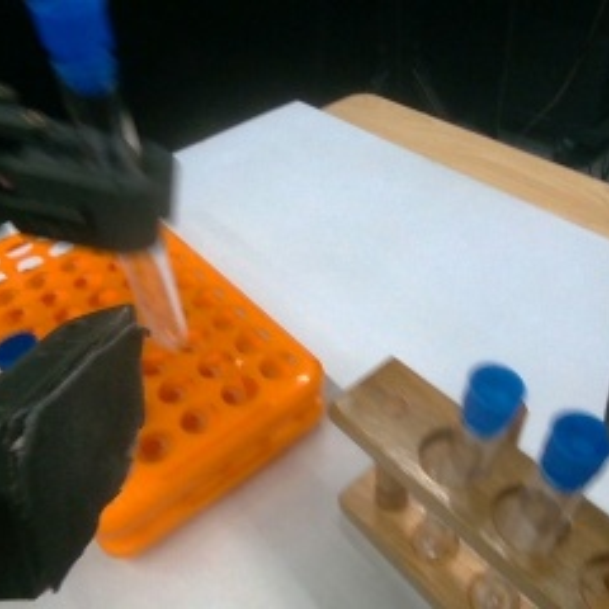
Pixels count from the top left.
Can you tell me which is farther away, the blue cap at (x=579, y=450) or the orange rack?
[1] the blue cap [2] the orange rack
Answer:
[2]
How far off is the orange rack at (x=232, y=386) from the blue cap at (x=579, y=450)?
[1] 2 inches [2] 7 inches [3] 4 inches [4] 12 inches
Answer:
[2]
